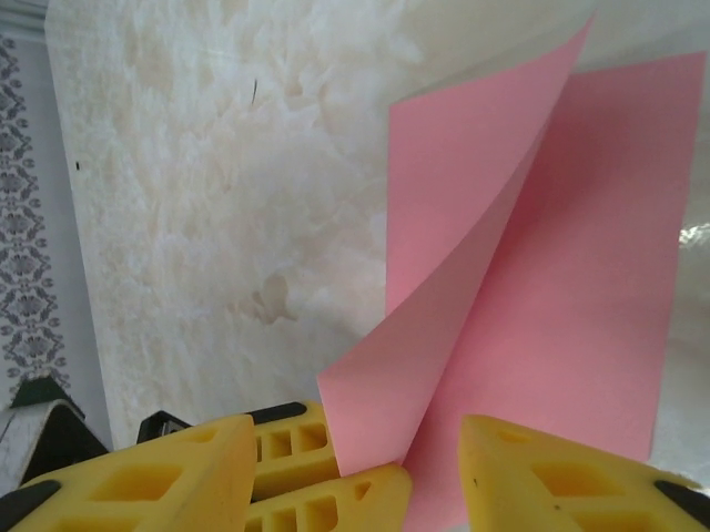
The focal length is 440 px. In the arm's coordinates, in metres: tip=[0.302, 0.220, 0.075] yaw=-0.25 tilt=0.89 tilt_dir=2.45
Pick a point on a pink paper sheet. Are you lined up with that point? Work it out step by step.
Pink paper sheet: at (558, 354)
Going straight down, the gripper lands at: (515, 366)
Offset right in the picture ≈ 0.014 m
Offset up in the picture ≈ 0.008 m
Picture right, in the arm's axes = (cos(yaw), sin(yaw)) = (cos(-0.25), sin(-0.25)) = (0.969, -0.247)
Picture up, in the arm's axes = (-sin(yaw), cos(yaw)) = (0.247, 0.969)
Move = offset right × picture right + offset up × picture up = 0.014 × (0.969, -0.247) + 0.008 × (0.247, 0.969) = (0.016, 0.004) m
Target = tip + move = (0.302, 0.220) + (0.016, 0.004) = (0.318, 0.224) m
Length of the move = √(0.016² + 0.004²) = 0.016 m
Lined up (within 0.02 m)? 0.016 < 0.02, so yes
